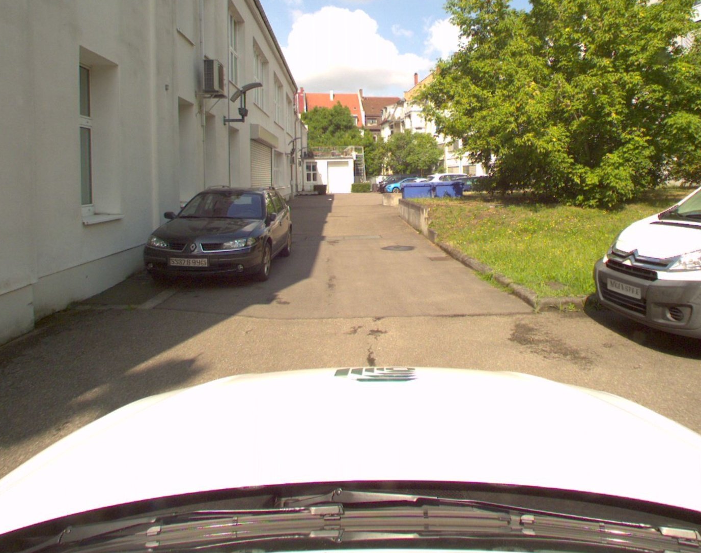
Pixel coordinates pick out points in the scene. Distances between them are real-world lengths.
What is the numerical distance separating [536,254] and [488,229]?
3.02 metres

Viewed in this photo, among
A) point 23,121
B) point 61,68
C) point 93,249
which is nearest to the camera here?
point 23,121

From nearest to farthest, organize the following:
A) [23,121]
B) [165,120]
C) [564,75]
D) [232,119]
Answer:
[23,121] < [165,120] < [564,75] < [232,119]

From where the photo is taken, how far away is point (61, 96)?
5514mm

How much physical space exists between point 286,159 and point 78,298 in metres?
26.7

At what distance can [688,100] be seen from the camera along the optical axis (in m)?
10.5

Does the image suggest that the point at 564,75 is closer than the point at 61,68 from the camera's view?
No

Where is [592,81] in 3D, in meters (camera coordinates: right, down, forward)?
(6.32, -4.98, 11.93)

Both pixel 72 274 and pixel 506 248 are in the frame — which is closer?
pixel 72 274

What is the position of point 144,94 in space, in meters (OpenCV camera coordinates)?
(-3.50, -3.06, 8.13)

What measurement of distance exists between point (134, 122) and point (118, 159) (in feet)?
2.11

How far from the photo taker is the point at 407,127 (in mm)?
75542

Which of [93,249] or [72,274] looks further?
[93,249]

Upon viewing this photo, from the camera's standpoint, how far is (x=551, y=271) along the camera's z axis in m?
7.38

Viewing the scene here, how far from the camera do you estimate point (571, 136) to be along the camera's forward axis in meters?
14.1

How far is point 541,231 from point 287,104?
82.4 feet

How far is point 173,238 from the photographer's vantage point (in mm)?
7913

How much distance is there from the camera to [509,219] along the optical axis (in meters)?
12.4

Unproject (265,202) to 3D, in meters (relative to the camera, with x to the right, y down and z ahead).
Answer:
(-1.72, -1.53, 10.06)

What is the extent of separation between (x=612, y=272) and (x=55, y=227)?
19.7ft

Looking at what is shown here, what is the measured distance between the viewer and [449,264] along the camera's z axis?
966 cm

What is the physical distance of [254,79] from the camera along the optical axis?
19.2 m

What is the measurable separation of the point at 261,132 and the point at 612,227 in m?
16.3
